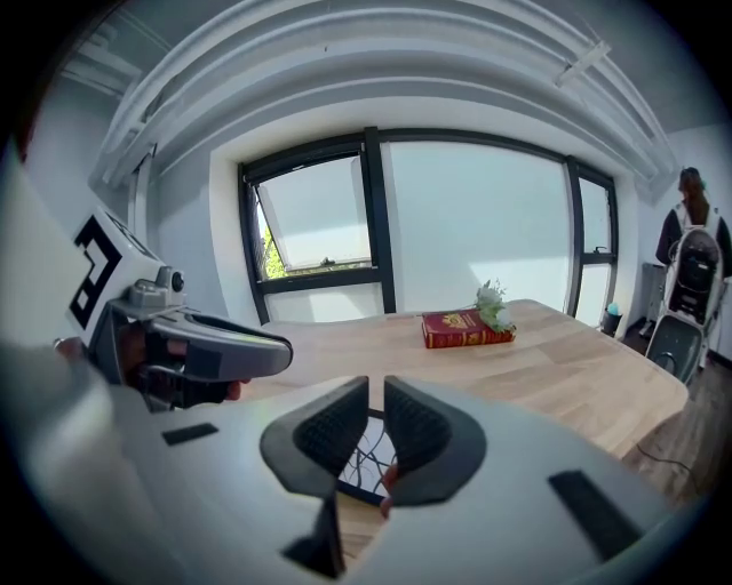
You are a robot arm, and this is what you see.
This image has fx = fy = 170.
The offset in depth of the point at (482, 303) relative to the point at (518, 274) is -23.3 inches.
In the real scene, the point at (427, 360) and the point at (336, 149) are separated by 46.0 inches, point to point.
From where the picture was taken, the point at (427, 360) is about 16.6 inches away.
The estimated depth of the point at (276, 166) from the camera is 34.7 inches.
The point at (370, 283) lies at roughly 42.5 inches from the camera.
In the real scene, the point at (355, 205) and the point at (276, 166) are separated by 23.1 inches, point to point.
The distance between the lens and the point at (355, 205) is 44.2 inches.
